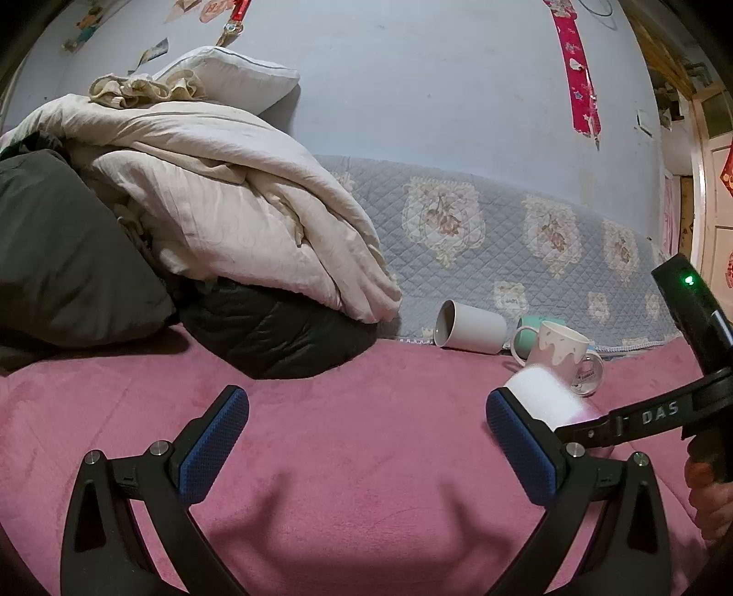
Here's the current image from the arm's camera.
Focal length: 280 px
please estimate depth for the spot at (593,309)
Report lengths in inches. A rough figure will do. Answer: 22 in
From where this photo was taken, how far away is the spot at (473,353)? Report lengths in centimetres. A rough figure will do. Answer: 44 cm
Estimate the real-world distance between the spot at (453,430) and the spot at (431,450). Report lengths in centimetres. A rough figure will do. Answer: 4 cm
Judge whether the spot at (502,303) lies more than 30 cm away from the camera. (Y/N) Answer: Y
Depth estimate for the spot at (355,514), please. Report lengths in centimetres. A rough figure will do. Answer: 14 cm
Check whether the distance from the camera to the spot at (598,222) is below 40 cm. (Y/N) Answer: N
